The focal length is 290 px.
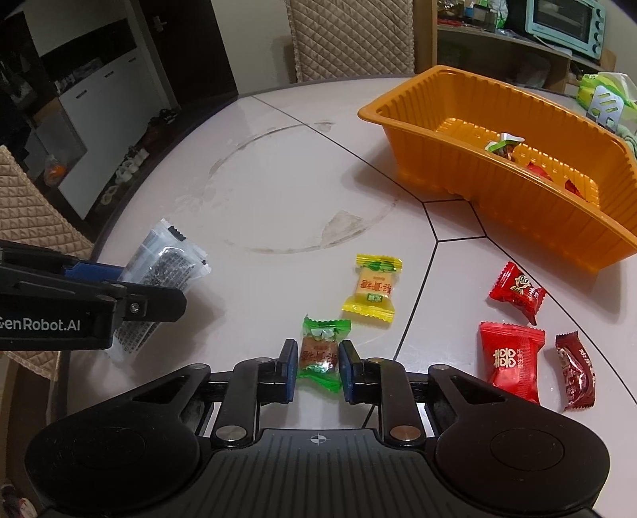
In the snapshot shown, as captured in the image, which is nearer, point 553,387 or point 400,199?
point 553,387

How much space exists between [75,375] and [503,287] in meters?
0.355

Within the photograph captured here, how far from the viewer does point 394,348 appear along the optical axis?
6.90 inches

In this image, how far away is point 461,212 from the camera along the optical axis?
0.754ft

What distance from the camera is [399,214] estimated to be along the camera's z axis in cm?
23.7

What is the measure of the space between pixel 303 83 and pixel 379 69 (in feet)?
2.047

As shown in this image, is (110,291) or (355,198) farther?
(355,198)

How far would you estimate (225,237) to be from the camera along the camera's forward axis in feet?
0.819

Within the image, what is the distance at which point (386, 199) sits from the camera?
0.248 metres

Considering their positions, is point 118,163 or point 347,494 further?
point 118,163

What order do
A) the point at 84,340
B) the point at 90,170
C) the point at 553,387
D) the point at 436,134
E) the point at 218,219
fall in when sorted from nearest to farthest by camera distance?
the point at 84,340 < the point at 553,387 < the point at 436,134 < the point at 218,219 < the point at 90,170

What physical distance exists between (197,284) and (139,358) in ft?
0.252

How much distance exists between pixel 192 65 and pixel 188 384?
3.050 m

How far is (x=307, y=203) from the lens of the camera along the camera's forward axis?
0.259 m

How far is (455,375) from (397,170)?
0.768 ft

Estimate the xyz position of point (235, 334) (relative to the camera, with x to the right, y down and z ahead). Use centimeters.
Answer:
(-5.7, 4.0, 19.6)

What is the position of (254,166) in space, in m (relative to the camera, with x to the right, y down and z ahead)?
(-0.070, -0.119, 0.306)

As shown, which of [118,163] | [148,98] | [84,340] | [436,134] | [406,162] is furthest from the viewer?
[148,98]

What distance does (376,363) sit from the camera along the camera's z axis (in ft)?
0.317

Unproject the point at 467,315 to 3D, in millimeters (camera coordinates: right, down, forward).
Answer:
(98, 26, 179)

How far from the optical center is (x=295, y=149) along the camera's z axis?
31.4 centimetres

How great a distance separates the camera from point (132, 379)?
184 millimetres

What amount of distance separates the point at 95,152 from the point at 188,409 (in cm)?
232.9
